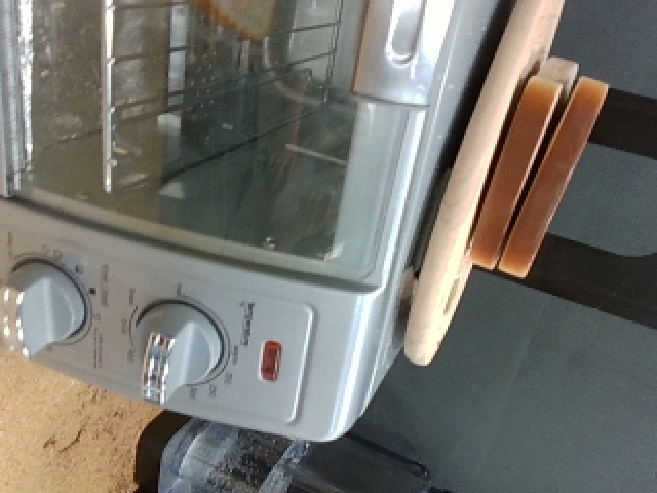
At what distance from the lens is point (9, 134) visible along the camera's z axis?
0.253 meters

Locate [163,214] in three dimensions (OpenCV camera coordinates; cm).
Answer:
(-7.0, -1.2, 25.2)

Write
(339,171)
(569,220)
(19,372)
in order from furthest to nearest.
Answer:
1. (569,220)
2. (19,372)
3. (339,171)

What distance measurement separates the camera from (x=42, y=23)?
0.245m

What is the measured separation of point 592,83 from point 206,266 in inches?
6.63

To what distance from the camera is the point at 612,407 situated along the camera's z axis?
21.63 inches

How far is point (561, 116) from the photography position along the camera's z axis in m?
0.262

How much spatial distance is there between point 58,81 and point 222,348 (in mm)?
129

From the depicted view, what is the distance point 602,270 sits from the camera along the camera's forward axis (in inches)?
12.90

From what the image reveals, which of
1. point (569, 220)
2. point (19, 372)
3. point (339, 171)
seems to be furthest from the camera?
point (569, 220)

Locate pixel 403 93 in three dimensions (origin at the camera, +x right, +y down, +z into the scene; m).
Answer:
(0.016, -0.038, 0.158)

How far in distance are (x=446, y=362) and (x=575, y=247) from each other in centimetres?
30.1

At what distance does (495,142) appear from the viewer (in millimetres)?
247

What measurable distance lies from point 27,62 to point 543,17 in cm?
20.7

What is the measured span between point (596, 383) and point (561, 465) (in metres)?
0.099

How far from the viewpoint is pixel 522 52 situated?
9.58 inches

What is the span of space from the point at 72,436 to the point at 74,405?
0.031 meters

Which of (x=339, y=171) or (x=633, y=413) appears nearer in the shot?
(x=339, y=171)

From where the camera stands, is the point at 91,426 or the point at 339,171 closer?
the point at 339,171

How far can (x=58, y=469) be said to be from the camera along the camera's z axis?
0.517m

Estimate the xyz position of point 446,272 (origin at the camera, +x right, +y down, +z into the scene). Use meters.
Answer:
(0.044, 0.012, 0.255)

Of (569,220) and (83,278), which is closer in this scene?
(83,278)

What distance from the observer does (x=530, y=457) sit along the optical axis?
606mm
